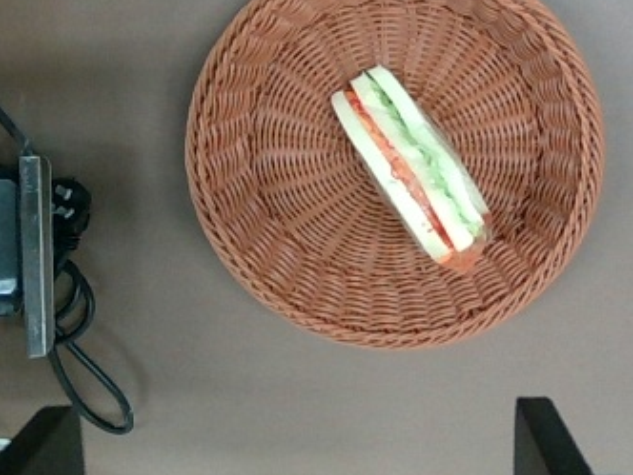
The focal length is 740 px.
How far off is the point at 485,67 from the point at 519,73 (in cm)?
2.6

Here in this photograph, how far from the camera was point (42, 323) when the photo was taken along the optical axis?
0.562m

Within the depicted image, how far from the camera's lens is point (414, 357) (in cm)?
63.9

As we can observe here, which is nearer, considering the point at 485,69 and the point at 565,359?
the point at 485,69

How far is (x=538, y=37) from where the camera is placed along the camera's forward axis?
47.3 cm

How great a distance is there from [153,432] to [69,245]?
193 millimetres

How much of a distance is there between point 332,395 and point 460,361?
4.53 inches

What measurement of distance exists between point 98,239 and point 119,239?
17mm

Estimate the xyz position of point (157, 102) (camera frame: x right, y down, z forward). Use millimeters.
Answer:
(-121, -105, 577)

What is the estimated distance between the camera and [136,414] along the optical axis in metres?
0.689

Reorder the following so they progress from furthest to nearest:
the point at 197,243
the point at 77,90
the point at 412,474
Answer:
the point at 412,474
the point at 197,243
the point at 77,90

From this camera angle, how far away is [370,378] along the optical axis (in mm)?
651

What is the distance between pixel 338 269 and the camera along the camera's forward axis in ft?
1.957

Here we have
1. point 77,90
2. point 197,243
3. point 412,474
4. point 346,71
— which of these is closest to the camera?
point 346,71

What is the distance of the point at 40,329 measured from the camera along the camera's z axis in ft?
1.848

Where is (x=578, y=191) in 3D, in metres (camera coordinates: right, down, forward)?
(0.186, -0.032, 0.509)

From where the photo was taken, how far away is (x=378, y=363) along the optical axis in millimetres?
644

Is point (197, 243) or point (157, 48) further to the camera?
point (197, 243)

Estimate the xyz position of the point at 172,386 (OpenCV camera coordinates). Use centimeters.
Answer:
(-12.2, 12.7, 67.4)

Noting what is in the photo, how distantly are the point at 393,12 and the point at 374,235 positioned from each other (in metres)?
0.173

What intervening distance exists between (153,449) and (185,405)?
5.7cm

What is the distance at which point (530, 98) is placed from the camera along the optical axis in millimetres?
526

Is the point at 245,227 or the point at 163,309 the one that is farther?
the point at 163,309
